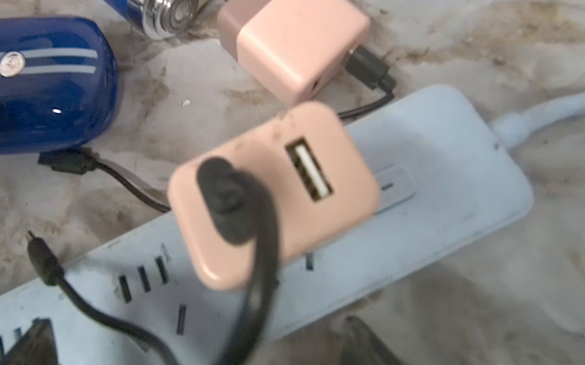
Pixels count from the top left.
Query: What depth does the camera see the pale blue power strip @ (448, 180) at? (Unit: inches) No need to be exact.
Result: roughly 5 inches
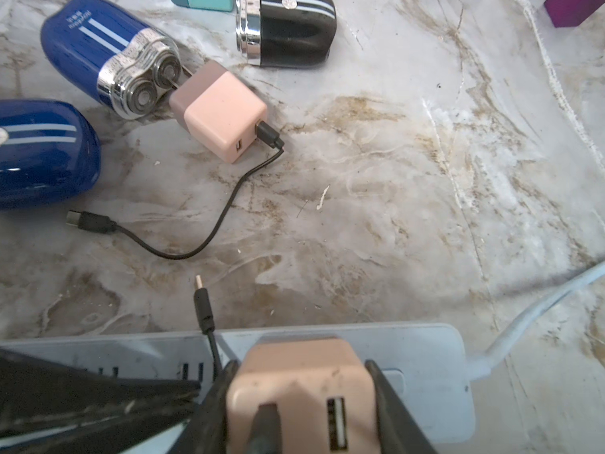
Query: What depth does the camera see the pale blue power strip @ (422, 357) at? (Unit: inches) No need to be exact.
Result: roughly 5 inches
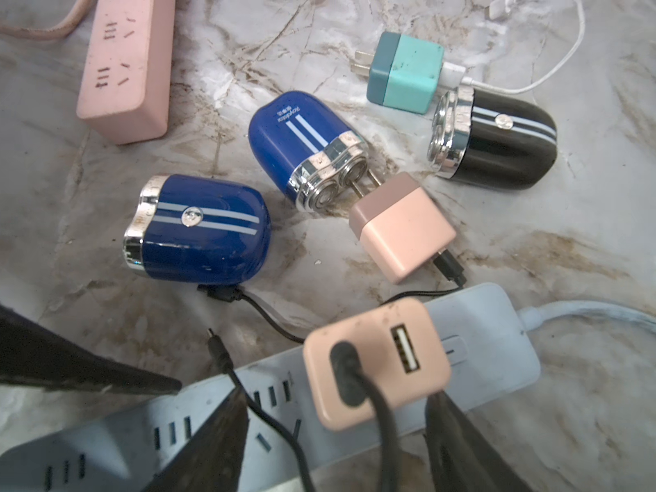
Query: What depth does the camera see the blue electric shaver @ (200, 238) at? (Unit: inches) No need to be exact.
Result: roughly 5 inches
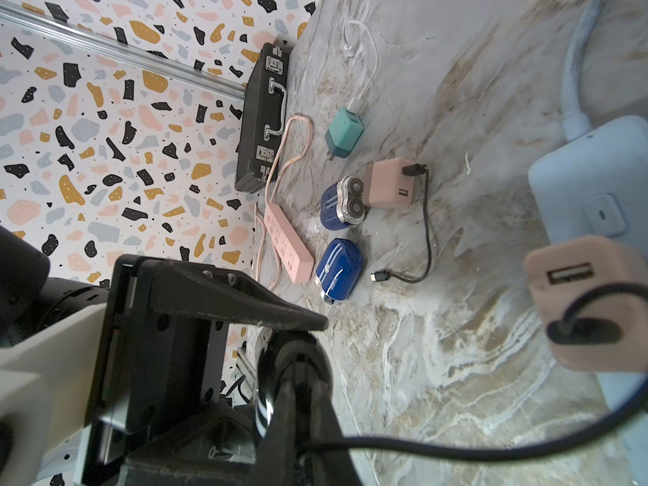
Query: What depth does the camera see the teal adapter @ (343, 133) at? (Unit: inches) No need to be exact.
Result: roughly 13 inches
